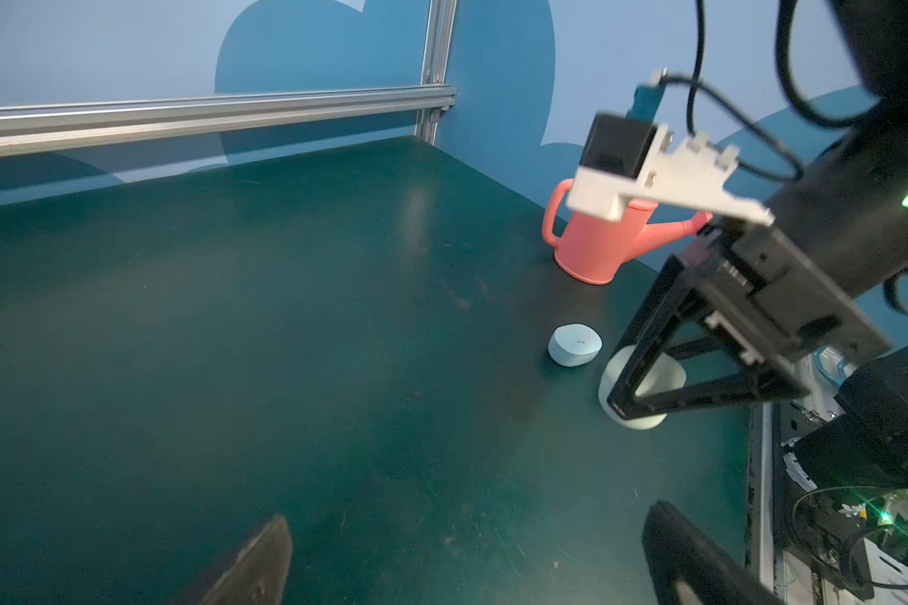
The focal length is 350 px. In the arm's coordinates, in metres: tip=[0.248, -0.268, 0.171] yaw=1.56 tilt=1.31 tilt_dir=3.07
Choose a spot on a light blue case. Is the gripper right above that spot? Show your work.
Light blue case: at (574, 344)
Where the gripper would land: below the picture
Error right in the picture ≈ 0.154 m
Error up in the picture ≈ 0.216 m
Picture right, in the arm's axes = (cos(yaw), sin(yaw)) = (cos(1.56), sin(1.56)) = (0.011, 1.000)
Picture up, in the arm's axes = (-sin(yaw), cos(yaw)) = (-1.000, 0.011)
Move = error right × picture right + error up × picture up = 0.154 × (0.011, 1.000) + 0.216 × (-1.000, 0.011) = (-0.214, 0.156) m
New position = tip + move = (0.248, -0.268) + (-0.214, 0.156) = (0.034, -0.112) m
Length of the move = √((-0.214)² + 0.156²) = 0.265 m
Lined up (within 0.02 m)? 0.265 ≥ 0.02, so no
